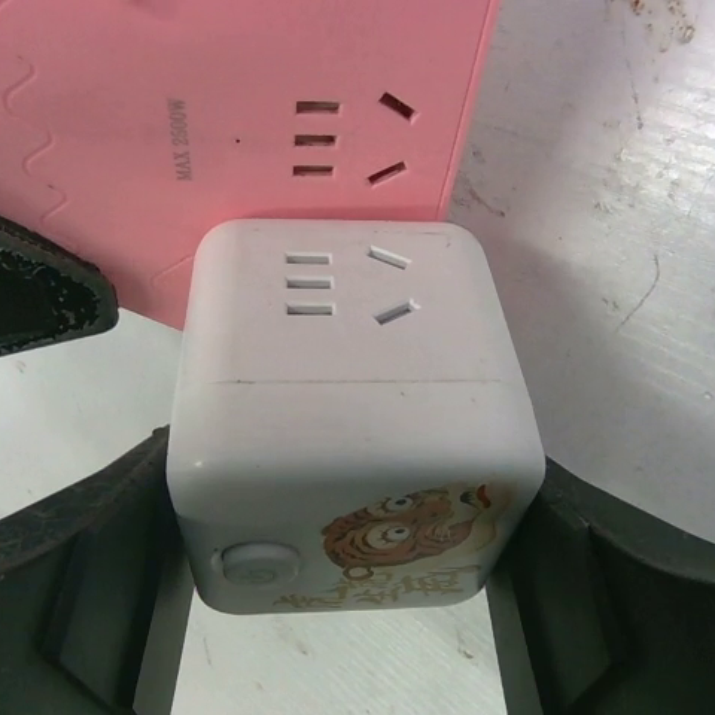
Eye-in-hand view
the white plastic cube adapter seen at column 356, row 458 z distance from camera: 9.1 cm.
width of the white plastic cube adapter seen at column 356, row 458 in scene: 5.4 cm.
